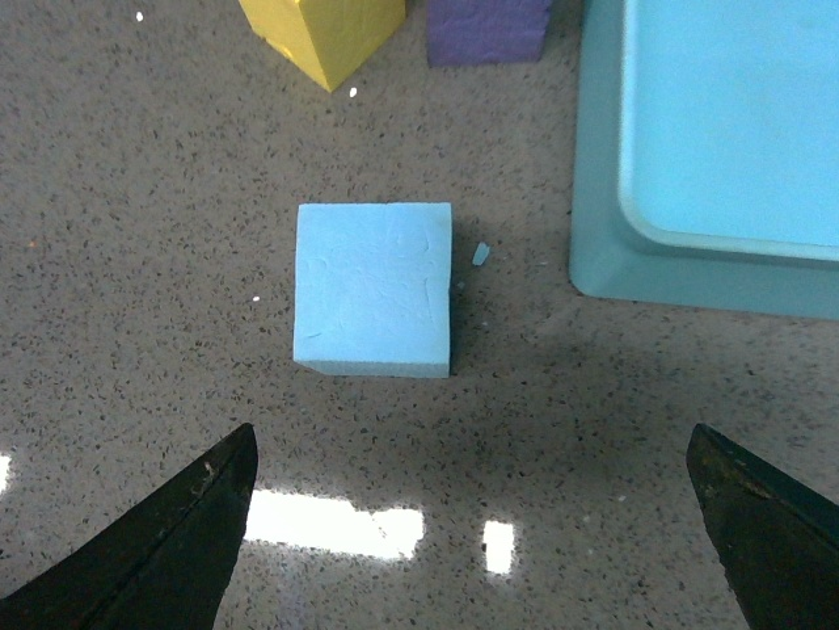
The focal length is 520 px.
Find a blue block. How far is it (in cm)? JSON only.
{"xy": [374, 261], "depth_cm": 19.0}
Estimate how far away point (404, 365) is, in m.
0.193
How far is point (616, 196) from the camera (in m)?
0.150
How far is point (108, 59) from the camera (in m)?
0.275
